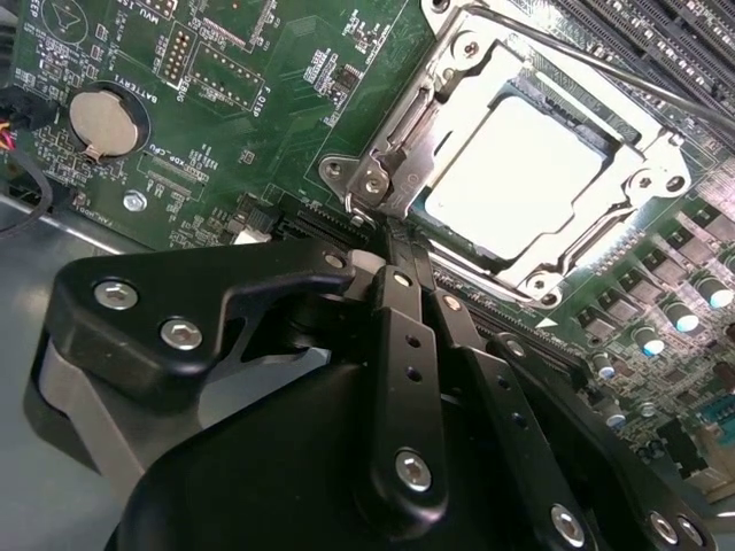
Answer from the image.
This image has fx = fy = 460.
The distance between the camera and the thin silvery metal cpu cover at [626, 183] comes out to 0.139 metres.
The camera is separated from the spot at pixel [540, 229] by 0.148 metres.
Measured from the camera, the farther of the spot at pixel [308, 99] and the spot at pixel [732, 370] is the spot at pixel [732, 370].
